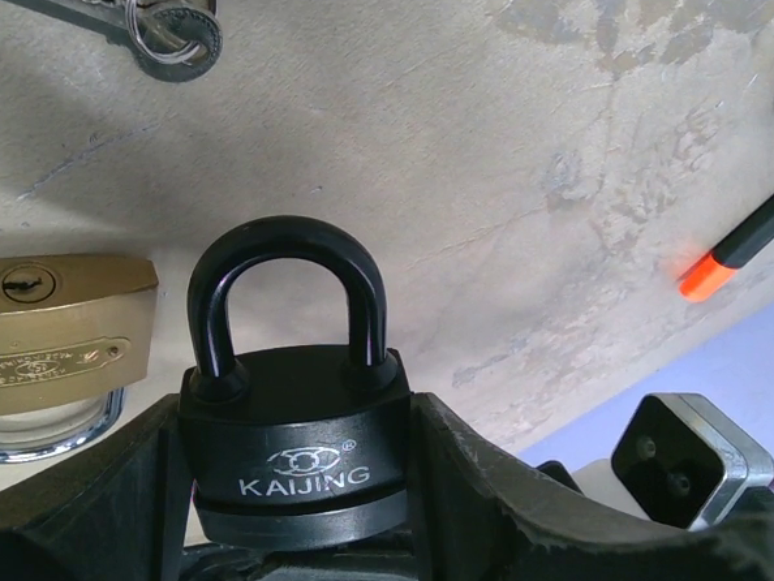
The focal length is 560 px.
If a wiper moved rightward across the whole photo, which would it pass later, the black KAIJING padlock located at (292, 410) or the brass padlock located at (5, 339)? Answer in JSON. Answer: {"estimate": "the black KAIJING padlock"}
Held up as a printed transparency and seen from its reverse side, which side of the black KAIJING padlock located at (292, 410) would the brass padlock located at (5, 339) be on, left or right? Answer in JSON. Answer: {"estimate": "right"}
